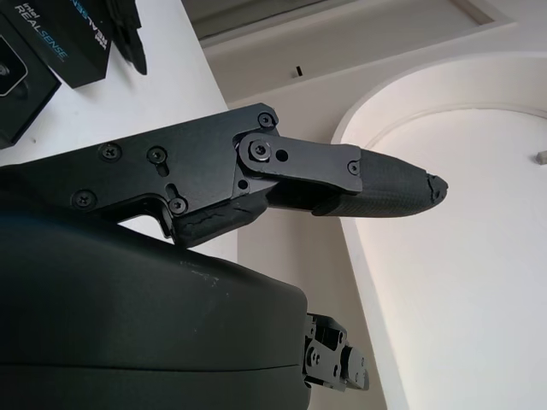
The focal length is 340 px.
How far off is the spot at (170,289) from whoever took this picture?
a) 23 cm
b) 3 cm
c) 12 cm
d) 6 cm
d

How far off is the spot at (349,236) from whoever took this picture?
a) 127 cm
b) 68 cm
b

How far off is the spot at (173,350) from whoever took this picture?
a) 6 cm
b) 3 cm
a

